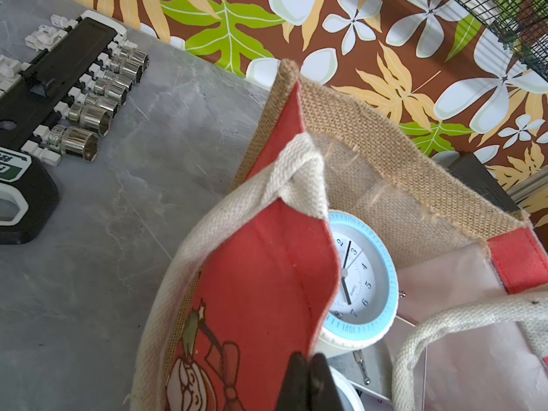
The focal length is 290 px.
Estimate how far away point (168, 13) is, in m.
0.467
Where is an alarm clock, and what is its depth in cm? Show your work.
Pixel: (364, 309)
Opposite edges: (354, 350), (366, 225)
Apparent span = sqrt((366 - 354)^2 + (350 - 225)^2) = 126 px
True span: about 7.6 cm
Distance from the camera = focal length * true span / apparent span = 290 * 7.6 / 126 = 17.5 cm
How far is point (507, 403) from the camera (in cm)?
19.2
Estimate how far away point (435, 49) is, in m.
0.540
